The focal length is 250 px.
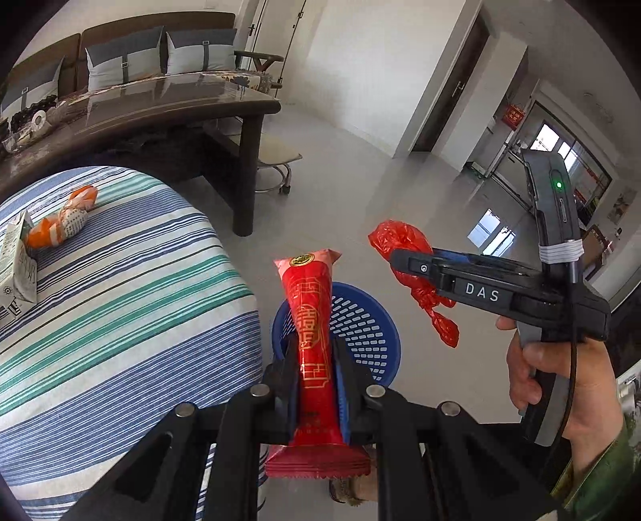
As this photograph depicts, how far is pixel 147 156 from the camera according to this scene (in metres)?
0.612

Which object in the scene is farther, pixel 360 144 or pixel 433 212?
pixel 360 144

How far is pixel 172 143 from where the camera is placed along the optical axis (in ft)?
2.154

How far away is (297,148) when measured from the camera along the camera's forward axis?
1.449 meters

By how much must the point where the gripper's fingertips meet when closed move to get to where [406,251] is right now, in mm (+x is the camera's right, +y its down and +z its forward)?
(70, -55, 51)

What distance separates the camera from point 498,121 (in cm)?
229.9

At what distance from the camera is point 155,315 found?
16.2cm

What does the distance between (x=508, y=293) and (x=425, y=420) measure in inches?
3.11

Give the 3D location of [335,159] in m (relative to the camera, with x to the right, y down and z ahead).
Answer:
(0.127, -0.783, 1.501)

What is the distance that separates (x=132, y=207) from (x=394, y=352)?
49.3cm

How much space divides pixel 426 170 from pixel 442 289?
7.758 ft

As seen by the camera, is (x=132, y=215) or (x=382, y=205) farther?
(x=382, y=205)

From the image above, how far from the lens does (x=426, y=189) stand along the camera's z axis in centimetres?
168.9

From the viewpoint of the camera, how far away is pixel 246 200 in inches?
29.62

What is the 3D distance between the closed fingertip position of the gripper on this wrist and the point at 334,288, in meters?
0.382

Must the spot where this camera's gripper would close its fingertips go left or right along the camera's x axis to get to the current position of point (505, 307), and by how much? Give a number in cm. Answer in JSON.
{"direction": "right", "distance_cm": 9.8}

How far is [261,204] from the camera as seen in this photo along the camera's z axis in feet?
3.224

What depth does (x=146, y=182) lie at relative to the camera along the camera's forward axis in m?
0.252

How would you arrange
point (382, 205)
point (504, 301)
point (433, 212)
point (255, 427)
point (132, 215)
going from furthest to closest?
point (433, 212) → point (382, 205) → point (132, 215) → point (504, 301) → point (255, 427)

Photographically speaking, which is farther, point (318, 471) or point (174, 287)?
point (174, 287)

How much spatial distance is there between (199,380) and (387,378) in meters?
0.365

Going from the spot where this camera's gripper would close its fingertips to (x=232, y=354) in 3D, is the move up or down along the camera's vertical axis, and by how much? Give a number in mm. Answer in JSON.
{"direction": "down", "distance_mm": 21}

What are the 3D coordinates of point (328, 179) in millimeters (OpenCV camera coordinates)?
(68, -541, 1284)

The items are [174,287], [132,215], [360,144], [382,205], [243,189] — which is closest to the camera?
[174,287]

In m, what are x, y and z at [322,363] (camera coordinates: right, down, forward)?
(0.003, 0.035, 0.096)

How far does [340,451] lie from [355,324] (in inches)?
19.81

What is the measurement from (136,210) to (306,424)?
279mm
